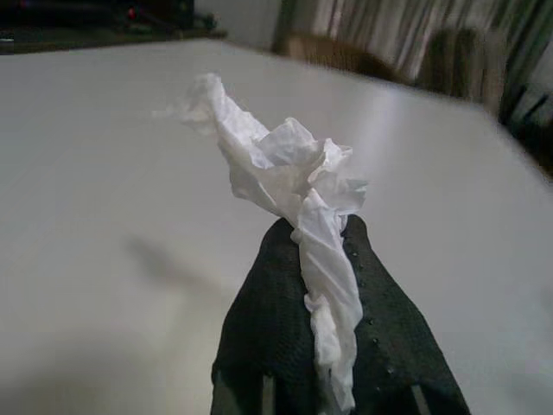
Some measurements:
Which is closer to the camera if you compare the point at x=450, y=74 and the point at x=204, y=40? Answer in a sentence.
Of the point at x=450, y=74 and the point at x=204, y=40, the one in front from the camera's view is the point at x=204, y=40.

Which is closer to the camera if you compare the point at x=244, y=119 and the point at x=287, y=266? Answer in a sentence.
Of the point at x=244, y=119 and the point at x=287, y=266, the one in front from the camera's view is the point at x=287, y=266.

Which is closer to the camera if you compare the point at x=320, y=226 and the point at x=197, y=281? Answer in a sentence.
Of the point at x=320, y=226 and the point at x=197, y=281, the one in front from the camera's view is the point at x=320, y=226.

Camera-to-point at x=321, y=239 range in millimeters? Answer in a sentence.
The distance between the lens and the point at x=321, y=239 is 67 mm.

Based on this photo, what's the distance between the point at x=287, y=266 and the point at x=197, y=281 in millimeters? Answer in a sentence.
Taking depth into account, the point at x=287, y=266 and the point at x=197, y=281 are 107 mm apart.

